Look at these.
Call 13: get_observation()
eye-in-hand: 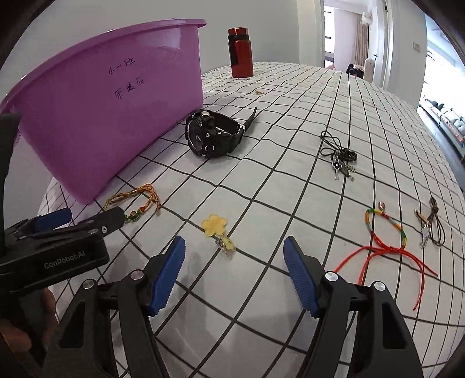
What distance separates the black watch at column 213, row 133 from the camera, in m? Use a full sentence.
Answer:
The picture puts the black watch at column 213, row 133 at a depth of 0.177 m.
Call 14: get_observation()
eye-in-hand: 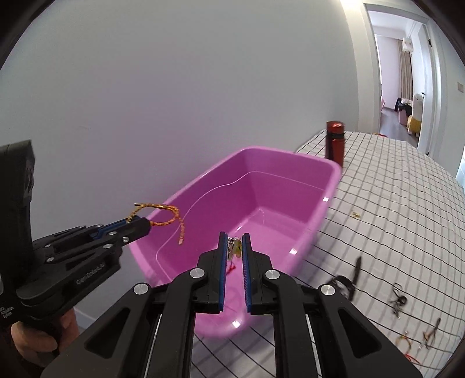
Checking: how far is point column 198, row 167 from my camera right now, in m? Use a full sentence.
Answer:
By my estimate, point column 198, row 167 is 0.437 m from the camera.
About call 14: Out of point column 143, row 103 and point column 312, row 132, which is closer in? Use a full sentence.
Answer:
Of point column 143, row 103 and point column 312, row 132, the one in front from the camera's view is point column 143, row 103.
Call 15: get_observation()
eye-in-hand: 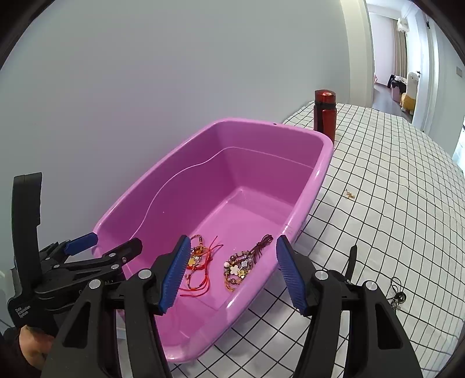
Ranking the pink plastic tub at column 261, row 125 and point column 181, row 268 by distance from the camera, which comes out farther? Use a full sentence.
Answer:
From the camera's viewpoint, the farther of the pink plastic tub at column 261, row 125 and point column 181, row 268 is the pink plastic tub at column 261, row 125.
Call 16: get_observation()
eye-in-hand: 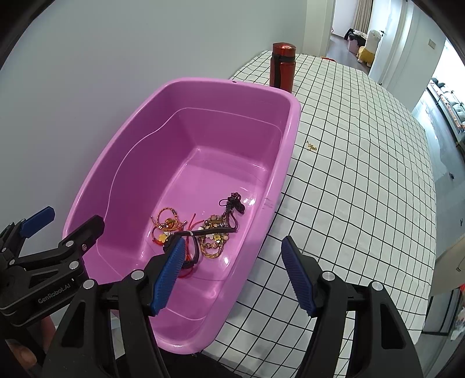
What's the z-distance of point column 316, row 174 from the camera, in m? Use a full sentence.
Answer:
The camera sees point column 316, row 174 at a depth of 0.372 m.
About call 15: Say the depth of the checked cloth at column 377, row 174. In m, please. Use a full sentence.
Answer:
The depth of the checked cloth at column 377, row 174 is 0.385 m.
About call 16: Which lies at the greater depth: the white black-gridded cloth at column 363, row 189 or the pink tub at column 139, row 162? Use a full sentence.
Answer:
Of the two, the white black-gridded cloth at column 363, row 189 and the pink tub at column 139, row 162, the farther is the white black-gridded cloth.
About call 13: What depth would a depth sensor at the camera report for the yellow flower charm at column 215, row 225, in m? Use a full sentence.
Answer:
The camera sees the yellow flower charm at column 215, row 225 at a depth of 0.147 m.
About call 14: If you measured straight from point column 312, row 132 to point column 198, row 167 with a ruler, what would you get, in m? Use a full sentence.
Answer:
The segment joining point column 312, row 132 and point column 198, row 167 has a length of 0.648 m.
